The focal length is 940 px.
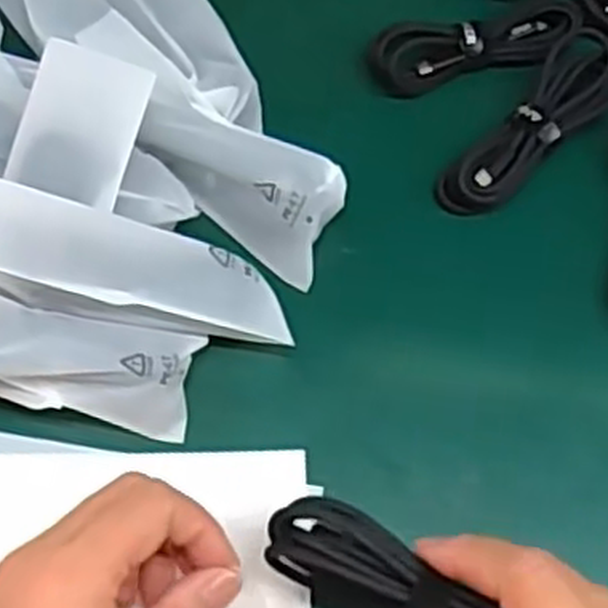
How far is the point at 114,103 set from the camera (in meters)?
0.39

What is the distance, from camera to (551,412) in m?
0.42

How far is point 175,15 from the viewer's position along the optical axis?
1.503 feet

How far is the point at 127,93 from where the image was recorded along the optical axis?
38.6 centimetres

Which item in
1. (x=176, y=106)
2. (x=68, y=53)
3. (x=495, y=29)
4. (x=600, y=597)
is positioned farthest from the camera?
(x=495, y=29)

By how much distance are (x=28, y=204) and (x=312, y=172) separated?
125 millimetres

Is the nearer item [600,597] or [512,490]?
[600,597]

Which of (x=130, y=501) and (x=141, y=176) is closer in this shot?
(x=130, y=501)

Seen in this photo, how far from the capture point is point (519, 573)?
29.1 centimetres

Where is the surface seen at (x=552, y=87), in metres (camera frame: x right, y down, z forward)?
(0.122, -0.106, 0.458)

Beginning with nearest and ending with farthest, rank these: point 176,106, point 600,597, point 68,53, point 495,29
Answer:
point 600,597 → point 68,53 → point 176,106 → point 495,29

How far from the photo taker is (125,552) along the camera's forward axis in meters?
0.31

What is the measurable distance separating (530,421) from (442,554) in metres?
0.12

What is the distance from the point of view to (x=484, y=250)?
0.45 meters

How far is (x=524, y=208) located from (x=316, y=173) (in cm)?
10.6

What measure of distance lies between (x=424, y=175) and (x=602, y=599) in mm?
222

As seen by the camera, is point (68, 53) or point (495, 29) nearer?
point (68, 53)

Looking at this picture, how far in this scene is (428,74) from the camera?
46.9 centimetres

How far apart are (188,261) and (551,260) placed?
0.562 feet

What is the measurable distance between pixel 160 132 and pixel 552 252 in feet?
0.62

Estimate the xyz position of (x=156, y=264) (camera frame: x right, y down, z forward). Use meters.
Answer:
(-0.061, -0.016, 0.388)

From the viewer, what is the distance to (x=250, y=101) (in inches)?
17.53

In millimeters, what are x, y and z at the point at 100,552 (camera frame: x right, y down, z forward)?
(-65, 79, 303)
